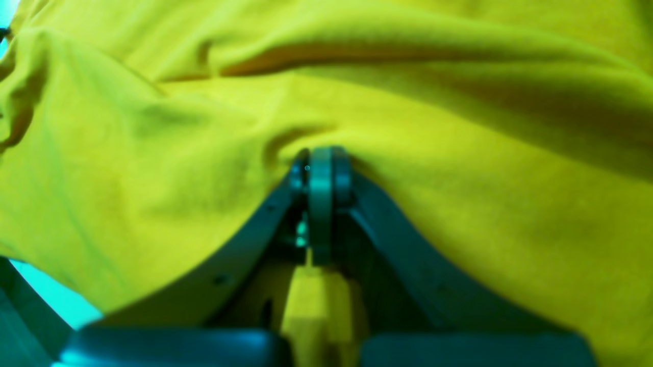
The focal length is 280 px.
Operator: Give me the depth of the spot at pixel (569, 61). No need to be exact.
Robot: 0.08 m
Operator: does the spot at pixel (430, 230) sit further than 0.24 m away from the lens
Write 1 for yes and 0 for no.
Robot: 0
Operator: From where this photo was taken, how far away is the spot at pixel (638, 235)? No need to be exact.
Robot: 0.08 m
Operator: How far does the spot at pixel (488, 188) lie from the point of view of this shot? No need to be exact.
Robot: 0.09 m
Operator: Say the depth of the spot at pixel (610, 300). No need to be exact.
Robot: 0.08 m
